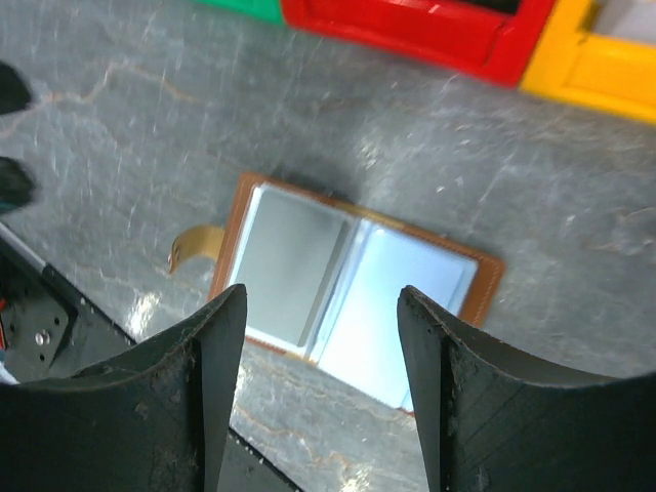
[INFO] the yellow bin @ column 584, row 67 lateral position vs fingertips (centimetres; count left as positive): -10.3
